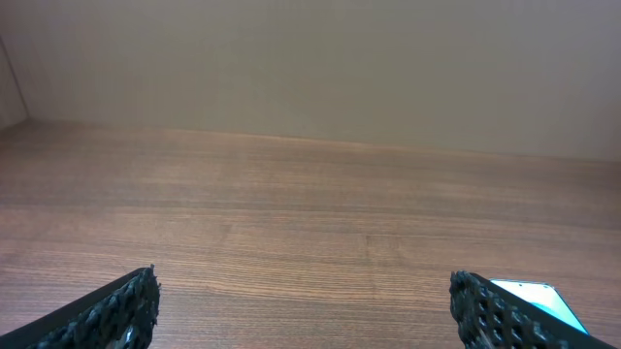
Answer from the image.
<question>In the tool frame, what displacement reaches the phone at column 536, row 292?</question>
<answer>230 millimeters right; 175 millimeters down; 163 millimeters forward.</answer>
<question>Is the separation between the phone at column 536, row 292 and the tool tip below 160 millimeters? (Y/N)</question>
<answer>N.</answer>
